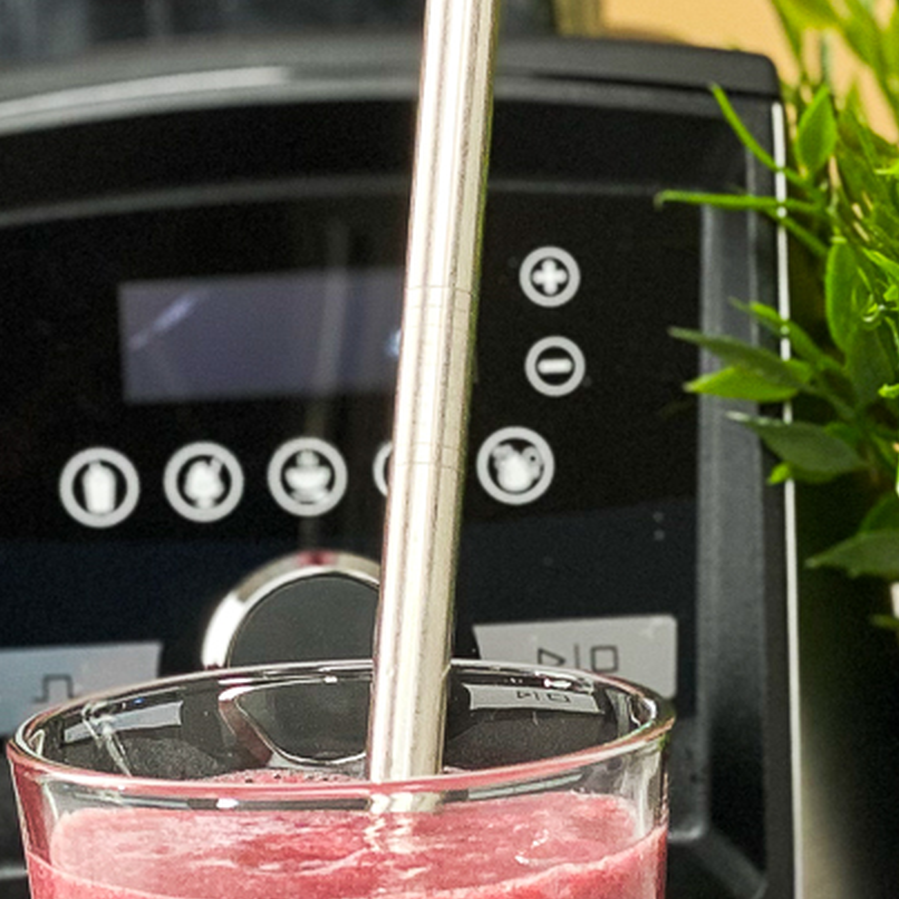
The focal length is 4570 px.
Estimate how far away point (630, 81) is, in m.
0.780
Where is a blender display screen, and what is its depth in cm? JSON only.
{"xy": [262, 335], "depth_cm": 78.2}
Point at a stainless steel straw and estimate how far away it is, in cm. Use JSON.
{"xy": [431, 360], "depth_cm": 60.5}
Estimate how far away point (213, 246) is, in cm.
78.1
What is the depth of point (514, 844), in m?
0.588
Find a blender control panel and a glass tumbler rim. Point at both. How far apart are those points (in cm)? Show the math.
Blender control panel: at (246, 407), depth ≈ 78.2 cm
Glass tumbler rim: at (335, 784), depth ≈ 57.8 cm
Gap across the image ≈ 6.4 cm
Depth gap = 78.2 - 57.8 = 20.4 cm
Total distance = √(gap across the image² + depth gap²) = √(6.4² + 20.4²) = 21.4 cm
